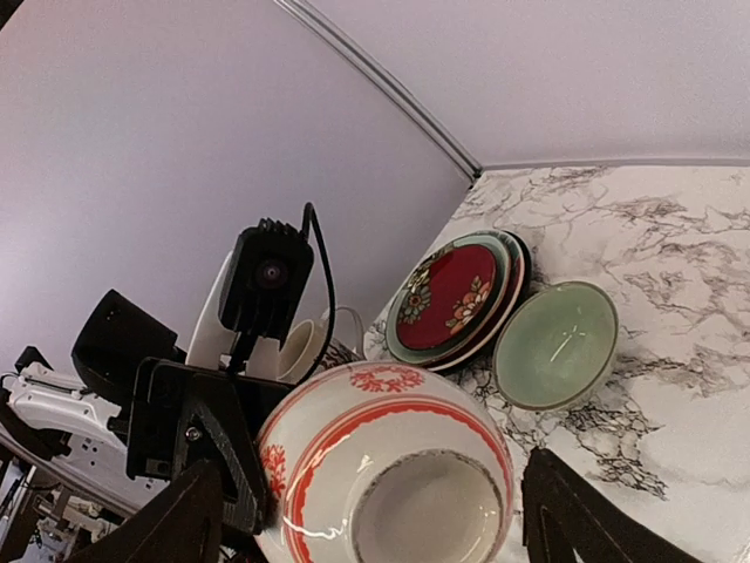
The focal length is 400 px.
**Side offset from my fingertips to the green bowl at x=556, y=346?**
Right by 173 millimeters

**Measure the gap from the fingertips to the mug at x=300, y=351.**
441 millimeters

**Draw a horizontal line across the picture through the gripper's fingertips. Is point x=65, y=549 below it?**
Yes

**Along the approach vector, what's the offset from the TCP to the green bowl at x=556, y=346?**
212 millimeters

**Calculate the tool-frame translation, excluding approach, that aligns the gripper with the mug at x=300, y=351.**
Left by 84 millimeters, down by 228 millimeters

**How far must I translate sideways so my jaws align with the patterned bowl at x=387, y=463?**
Right by 5 millimeters

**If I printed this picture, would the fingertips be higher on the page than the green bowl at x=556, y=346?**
No

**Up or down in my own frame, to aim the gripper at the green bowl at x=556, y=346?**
Down

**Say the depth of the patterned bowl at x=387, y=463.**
106 millimeters

